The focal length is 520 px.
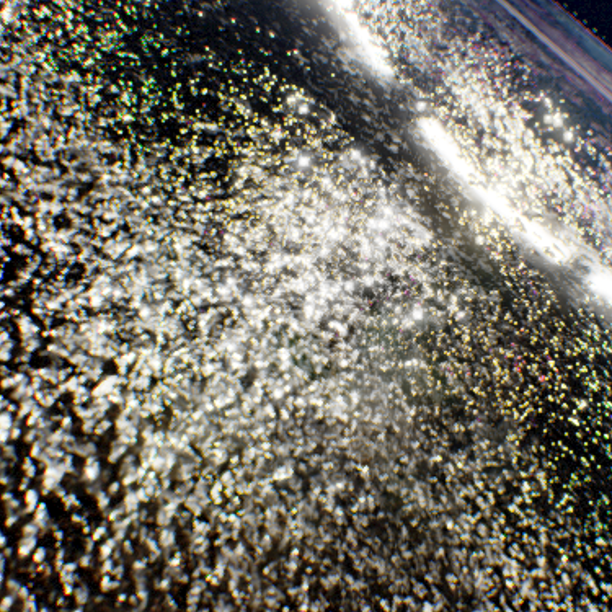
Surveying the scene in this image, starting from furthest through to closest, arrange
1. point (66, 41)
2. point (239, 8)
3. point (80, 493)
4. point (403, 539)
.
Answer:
1. point (239, 8)
2. point (66, 41)
3. point (403, 539)
4. point (80, 493)

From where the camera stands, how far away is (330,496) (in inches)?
25.4

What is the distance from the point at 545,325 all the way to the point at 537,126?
1.65 metres

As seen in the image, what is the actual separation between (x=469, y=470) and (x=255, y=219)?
21.4 inches

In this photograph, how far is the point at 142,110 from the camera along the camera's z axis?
0.99 metres

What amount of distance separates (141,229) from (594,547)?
846mm

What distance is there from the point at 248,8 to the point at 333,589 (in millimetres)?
1562

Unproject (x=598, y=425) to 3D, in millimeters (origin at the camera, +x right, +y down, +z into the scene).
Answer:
(594, 243, 994)

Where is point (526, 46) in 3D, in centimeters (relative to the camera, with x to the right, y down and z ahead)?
(182, -214, 401)

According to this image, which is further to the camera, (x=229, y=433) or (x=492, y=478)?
(x=492, y=478)

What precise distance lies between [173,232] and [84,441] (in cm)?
35

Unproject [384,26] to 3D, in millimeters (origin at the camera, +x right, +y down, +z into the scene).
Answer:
(346, -1213, 2196)

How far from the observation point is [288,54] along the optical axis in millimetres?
1482

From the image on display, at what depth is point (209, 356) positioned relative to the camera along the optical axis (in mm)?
704

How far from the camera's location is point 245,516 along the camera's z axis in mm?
590

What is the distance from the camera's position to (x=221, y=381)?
0.69 metres

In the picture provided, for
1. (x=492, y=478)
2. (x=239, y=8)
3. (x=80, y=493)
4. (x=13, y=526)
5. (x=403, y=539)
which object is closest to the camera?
(x=13, y=526)

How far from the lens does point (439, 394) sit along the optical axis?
0.85 metres

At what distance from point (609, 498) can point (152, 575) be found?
2.50 feet

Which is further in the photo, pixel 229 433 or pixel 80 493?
pixel 229 433

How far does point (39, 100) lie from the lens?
88 centimetres

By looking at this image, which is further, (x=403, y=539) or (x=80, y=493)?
(x=403, y=539)

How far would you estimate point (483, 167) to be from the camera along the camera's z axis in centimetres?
165
